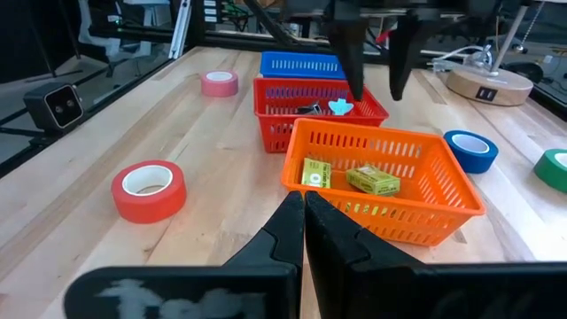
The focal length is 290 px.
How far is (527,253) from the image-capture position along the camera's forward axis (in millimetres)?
251

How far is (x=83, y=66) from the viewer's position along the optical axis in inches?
107.59

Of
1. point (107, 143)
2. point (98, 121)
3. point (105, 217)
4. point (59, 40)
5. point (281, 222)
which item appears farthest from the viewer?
point (59, 40)

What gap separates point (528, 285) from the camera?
0.035 m

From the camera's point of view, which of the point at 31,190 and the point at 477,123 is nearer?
the point at 31,190

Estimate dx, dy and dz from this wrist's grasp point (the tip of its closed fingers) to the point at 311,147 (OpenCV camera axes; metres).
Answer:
(0.021, -0.031, 0.206)

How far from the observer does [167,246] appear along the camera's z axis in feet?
0.770

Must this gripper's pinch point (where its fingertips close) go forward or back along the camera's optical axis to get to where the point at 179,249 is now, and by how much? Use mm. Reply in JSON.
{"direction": "forward", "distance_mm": 124}

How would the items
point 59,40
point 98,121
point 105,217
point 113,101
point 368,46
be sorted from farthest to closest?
point 59,40
point 368,46
point 113,101
point 98,121
point 105,217

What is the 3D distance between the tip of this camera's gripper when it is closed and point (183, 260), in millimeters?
158

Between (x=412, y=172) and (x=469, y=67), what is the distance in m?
0.418

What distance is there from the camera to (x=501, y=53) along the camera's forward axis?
53.2cm

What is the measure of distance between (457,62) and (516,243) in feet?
1.703

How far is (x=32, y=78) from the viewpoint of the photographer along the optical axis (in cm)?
244.7

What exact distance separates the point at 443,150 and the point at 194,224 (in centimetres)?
24.1

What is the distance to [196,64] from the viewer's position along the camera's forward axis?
60.1 cm

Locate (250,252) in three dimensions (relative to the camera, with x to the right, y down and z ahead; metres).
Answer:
(-0.007, 0.021, 0.063)

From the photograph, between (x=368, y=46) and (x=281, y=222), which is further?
(x=368, y=46)

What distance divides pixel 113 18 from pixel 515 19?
868 mm

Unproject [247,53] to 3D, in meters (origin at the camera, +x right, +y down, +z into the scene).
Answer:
(-0.081, -0.248, 0.681)

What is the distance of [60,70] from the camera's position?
103.67 inches

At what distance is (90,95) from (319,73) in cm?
240.2

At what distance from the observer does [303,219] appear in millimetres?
82

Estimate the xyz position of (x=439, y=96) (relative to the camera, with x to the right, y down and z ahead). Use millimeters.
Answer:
(298, -118, 541)

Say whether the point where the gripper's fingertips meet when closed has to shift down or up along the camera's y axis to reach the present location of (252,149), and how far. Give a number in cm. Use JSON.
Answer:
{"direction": "up", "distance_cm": 3.0}

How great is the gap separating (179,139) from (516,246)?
372 mm

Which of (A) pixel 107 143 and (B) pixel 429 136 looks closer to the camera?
(B) pixel 429 136
